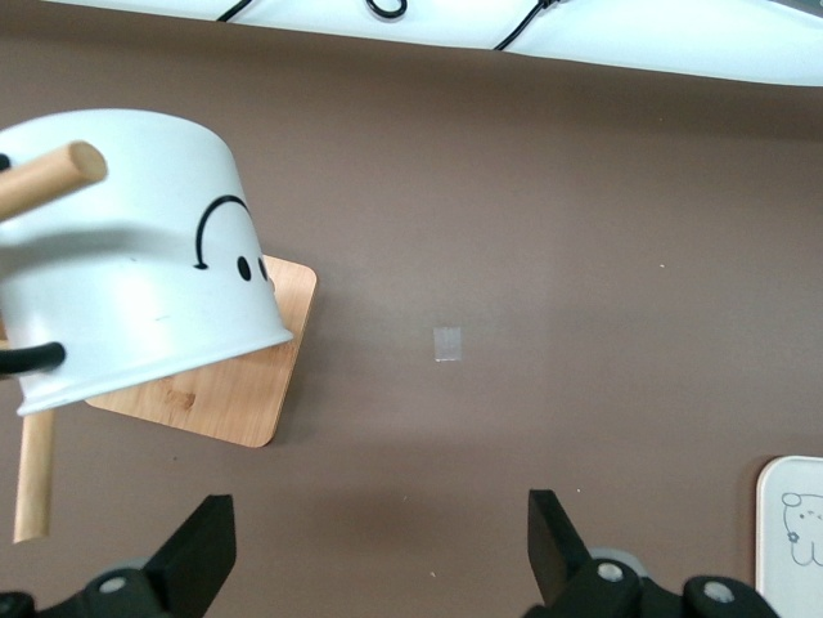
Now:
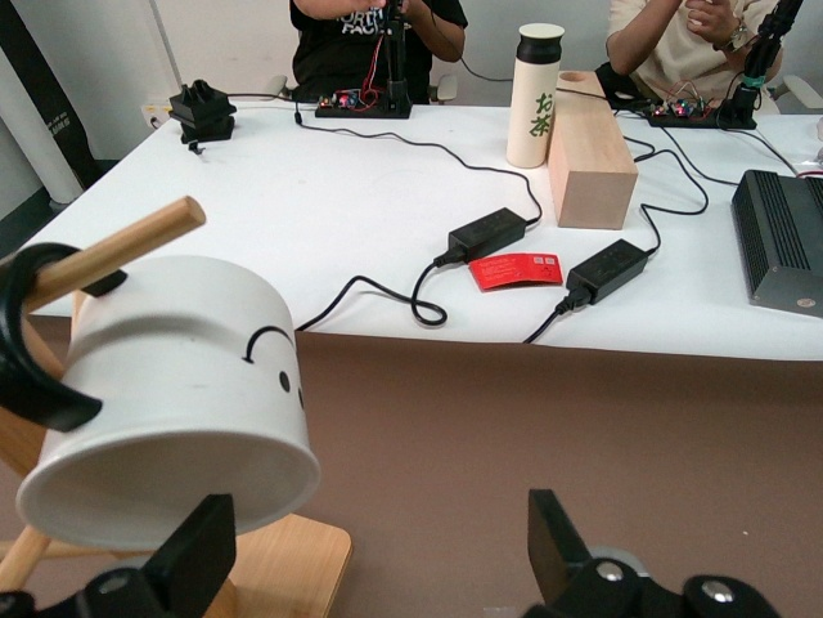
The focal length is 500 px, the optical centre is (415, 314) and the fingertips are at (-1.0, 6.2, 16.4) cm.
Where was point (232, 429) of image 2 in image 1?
[209, 360]
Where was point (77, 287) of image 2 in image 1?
out of view
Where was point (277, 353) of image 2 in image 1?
[229, 235]
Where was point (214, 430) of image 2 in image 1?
[193, 367]
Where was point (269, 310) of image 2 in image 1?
[207, 175]
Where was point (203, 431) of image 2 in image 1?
[183, 370]
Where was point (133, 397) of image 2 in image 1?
[94, 340]
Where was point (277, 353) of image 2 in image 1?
[229, 236]
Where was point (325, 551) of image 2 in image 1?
[293, 286]
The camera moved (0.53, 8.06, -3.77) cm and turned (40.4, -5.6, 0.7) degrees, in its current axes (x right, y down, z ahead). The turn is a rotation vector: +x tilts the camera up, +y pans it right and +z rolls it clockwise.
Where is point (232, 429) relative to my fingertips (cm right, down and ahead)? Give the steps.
In image 1: (209, 360)
Lens distortion: small
Corrected for the turn = (209, 360) rotated by (-40.4, 5.6, -0.7) degrees = (198, 815)
Disparity in y = 815 - 429 = 386 px
Pixels from centre = 815 - 314 = 501 px
Depth = (focal length * move down - pixels from centre * move ahead) / disparity = (500 * 8.06 - 501 * (-3.77)) / 386 = (4030 - (-1888.77)) / 386 = 5918.77 / 386 = 15.3 cm
Right of the camera = (x - centre x) * depth / focal length = (232 - 415) * 15.3 / 500 = -5.6 cm
Down from the camera = (y - centre y) * depth / focal length = (429 - 314) * 15.3 / 500 = 3.5 cm
Offset = (right, down, depth) - fingertips = (-5.6, 3.5, 15.3) - (-1.0, 6.2, 16.4) = (-4.6, -2.7, -1.1) cm
Between the fingers? no
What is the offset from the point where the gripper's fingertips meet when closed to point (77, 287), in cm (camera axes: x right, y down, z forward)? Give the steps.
In image 1: out of view, so can't triangulate
Depth by eye: about 15.7 cm
Right of the camera = (x - centre x) * depth / focal length = (77 - 415) * 15.7 / 500 = -10.6 cm
Down from the camera = (y - centre y) * depth / focal length = (287 - 314) * 15.7 / 500 = -0.8 cm
Offset = (right, down, depth) - fingertips = (-10.6, -0.8, 15.7) - (-1.0, 6.2, 16.4) = (-9.6, -7.0, -0.7) cm
Between the fingers? no
